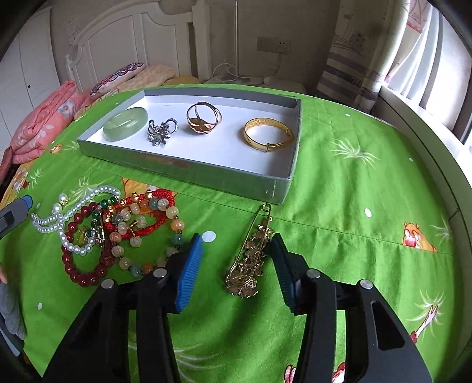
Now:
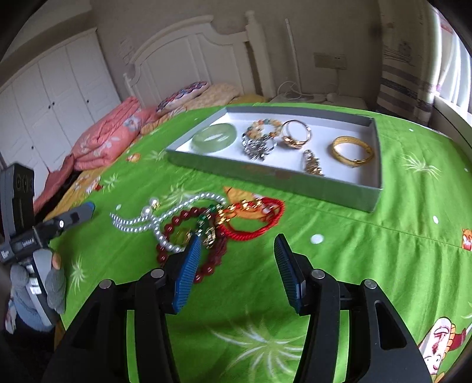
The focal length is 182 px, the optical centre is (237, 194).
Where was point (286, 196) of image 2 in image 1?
[180, 187]
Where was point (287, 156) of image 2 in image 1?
[192, 142]
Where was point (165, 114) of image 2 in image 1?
[98, 97]
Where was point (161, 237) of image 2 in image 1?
[63, 237]
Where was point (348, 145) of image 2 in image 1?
[265, 127]
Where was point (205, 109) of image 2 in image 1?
[129, 92]
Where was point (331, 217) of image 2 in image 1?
[228, 211]
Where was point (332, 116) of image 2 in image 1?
[252, 97]
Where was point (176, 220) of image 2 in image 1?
[78, 218]
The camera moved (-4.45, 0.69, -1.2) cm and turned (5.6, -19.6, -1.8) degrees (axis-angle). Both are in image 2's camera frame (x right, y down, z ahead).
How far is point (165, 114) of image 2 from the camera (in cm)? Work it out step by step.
In image 1: (98, 97)
Lens distortion: too large to triangulate
Estimated depth ≈ 97.6 cm
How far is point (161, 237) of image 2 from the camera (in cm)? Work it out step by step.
In image 1: (63, 237)
Lens distortion: too large to triangulate
Estimated depth ≈ 17.0 cm
